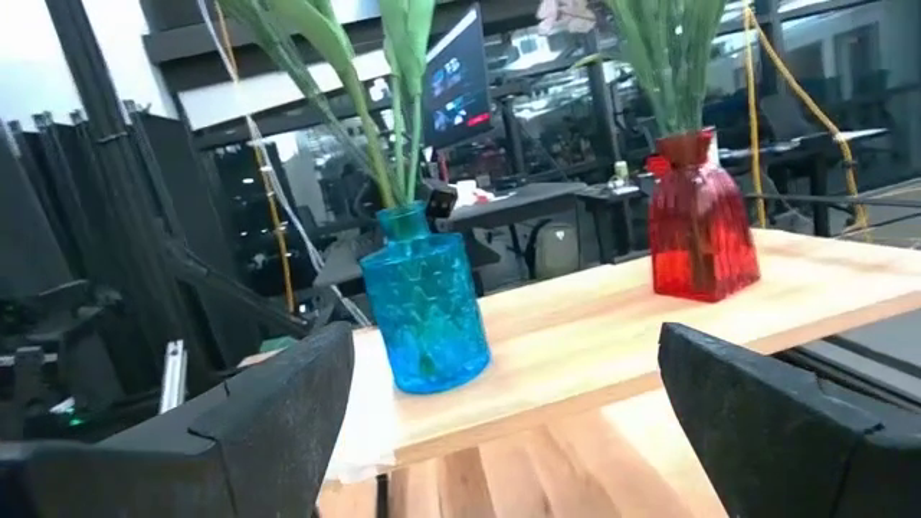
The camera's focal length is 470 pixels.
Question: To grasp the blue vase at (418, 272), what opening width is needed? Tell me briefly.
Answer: 6.0 cm or so.

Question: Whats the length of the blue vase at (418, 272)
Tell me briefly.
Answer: I'd put the blue vase at (418, 272) at 10.9 cm.

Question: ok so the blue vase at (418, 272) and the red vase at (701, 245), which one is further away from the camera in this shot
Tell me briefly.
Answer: The red vase, by depth.

